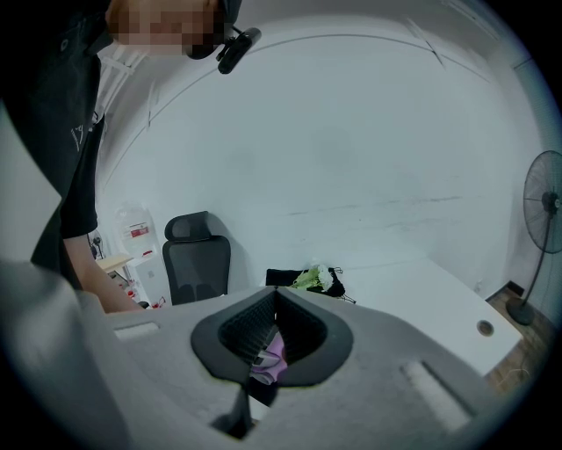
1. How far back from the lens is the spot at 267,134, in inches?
~22.9 in
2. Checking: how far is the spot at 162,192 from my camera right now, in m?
~0.866 m
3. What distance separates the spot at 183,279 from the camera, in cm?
~75.0 cm
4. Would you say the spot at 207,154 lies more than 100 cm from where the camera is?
no
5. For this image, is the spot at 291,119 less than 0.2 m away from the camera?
no
